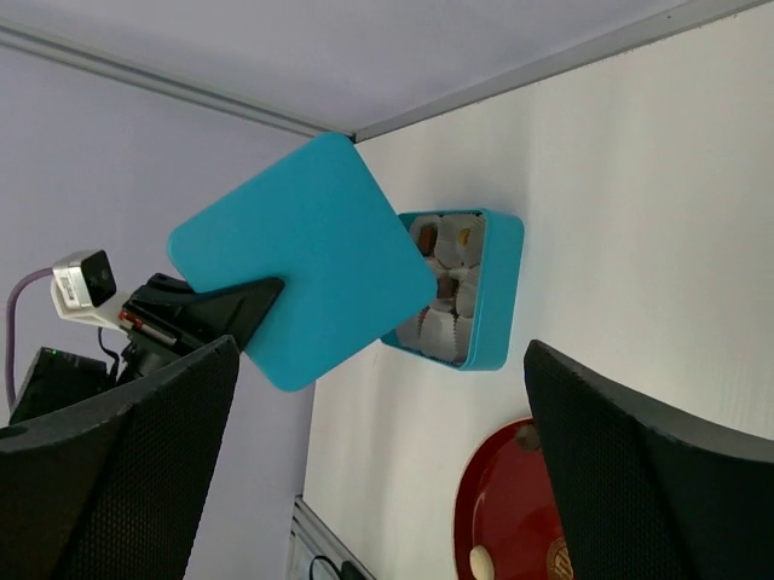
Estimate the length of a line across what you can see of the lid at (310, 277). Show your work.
True size ≈ 17.7 cm
Opposite edges: (248, 182), (358, 350)
Size in pixels = √((358 - 248)² + (350 - 182)²) = 201 px
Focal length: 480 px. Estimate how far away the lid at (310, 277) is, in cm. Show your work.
Distance from the camera = focal length · true size / size in pixels = 480 · 17.7 / 201 = 42.3 cm
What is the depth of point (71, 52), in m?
0.68
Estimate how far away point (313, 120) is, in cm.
87.5
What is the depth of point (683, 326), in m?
0.39
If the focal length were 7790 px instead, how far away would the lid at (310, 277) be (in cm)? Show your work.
Distance from the camera = focal length · true size / size in pixels = 7790 · 17.7 / 201 = 686.0 cm
